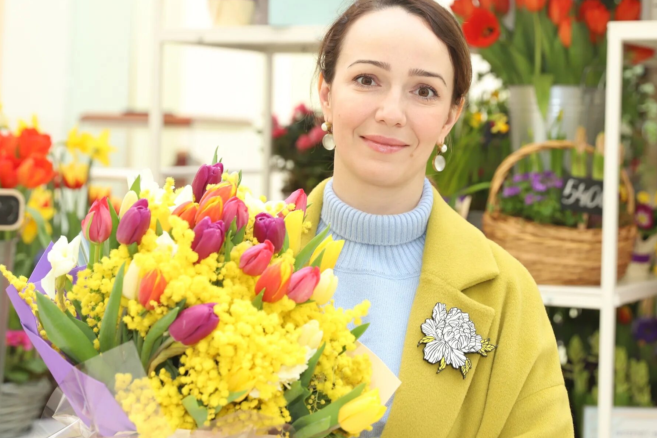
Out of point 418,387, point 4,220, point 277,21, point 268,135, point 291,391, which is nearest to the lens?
point 291,391

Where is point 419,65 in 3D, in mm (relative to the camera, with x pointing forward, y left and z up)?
(1298, -122, 206)

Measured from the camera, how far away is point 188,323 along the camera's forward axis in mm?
916

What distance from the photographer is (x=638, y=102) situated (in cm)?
304

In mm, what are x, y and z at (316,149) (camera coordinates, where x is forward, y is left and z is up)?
(3002, 36, 215)

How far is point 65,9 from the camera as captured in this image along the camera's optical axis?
21.1 feet

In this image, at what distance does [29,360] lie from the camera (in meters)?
2.32

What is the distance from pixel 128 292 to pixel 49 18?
223 inches

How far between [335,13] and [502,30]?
1.41ft

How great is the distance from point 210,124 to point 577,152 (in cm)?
485

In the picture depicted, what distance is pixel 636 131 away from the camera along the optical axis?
2932 millimetres

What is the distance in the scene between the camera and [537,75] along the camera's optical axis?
2382 mm

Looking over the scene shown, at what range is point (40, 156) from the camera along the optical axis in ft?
6.99

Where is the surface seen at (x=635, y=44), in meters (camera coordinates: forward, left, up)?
(2.35, -0.74, 0.42)

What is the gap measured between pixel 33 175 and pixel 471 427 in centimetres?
120

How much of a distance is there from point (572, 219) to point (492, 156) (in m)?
0.32

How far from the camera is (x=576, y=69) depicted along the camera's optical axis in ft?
7.88

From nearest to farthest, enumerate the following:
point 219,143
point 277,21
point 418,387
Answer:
point 418,387 → point 277,21 → point 219,143

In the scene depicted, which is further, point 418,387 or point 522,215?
point 522,215

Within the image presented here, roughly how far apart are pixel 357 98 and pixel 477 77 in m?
1.36

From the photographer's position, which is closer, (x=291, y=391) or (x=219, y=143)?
(x=291, y=391)

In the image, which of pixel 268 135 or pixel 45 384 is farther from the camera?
pixel 268 135

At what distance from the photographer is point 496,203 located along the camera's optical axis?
7.82ft
